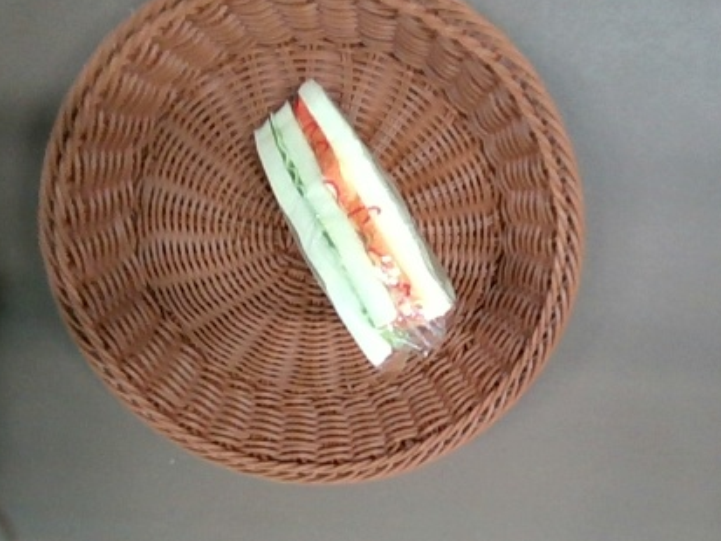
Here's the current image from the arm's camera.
distance camera point (653,206)
(Unit: millimetres)

Looks like 417 millimeters.

Not the pixel distance, the real one: how far is point (493,142) from point (653,206), in millimetres?

About 118 millimeters, straight-line.

which of point (480,199) and point (250,6) does the camera see from farther away

Point (480,199) lies farther out.

Is it point (678,407) or point (493,142) that's closer to the camera?

The nearer one is point (493,142).

Can you tell how far point (706,124) is from the camera, in millimetres?

About 402 millimeters from the camera.

